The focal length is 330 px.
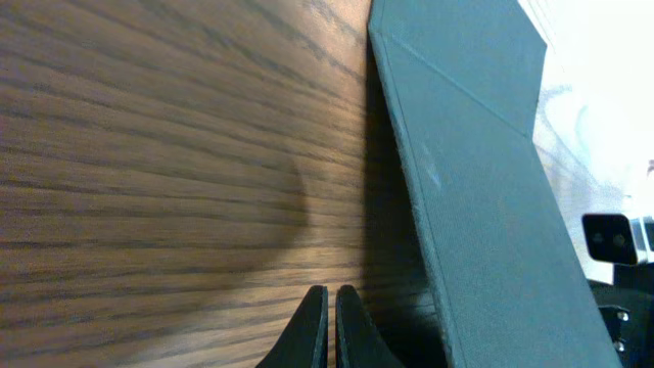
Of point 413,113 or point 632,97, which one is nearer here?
point 413,113

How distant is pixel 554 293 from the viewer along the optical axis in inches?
6.48

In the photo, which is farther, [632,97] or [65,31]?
[632,97]

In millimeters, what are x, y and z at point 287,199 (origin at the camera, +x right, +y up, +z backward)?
(-14, -5, -111)

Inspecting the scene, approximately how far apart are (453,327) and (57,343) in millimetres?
97

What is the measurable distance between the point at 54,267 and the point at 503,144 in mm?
211

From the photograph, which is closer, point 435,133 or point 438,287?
point 438,287

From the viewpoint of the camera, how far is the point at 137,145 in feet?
0.26

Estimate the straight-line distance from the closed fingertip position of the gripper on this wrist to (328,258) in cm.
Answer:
3.2

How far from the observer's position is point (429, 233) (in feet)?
0.34

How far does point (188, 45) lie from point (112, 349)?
7.8cm

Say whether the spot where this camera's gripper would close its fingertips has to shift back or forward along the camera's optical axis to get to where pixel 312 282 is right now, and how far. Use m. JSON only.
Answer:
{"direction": "forward", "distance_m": 0.027}

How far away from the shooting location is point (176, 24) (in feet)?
0.27

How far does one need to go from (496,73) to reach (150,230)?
210mm

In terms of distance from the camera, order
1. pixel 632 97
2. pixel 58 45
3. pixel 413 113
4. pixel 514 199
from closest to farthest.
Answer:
pixel 58 45, pixel 413 113, pixel 514 199, pixel 632 97

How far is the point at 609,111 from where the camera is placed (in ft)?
1.62

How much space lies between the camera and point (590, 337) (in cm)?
17.7

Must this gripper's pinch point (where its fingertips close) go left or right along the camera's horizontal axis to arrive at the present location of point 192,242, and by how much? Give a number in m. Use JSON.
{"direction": "left", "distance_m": 0.037}

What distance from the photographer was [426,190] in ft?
0.36

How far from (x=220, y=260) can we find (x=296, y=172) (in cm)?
3.7

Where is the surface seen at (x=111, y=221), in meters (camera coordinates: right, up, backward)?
(-0.051, -0.009, -0.078)

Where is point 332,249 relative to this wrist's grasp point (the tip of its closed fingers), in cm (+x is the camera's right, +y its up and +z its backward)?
(0.2, 0.9, -3.3)

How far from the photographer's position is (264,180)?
105 millimetres

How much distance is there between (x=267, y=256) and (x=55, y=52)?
7.4 cm

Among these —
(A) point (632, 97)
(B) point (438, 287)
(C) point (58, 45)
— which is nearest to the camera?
(C) point (58, 45)

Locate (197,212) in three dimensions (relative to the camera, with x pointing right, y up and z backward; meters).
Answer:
(-0.036, -0.008, -0.091)

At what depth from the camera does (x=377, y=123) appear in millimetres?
138
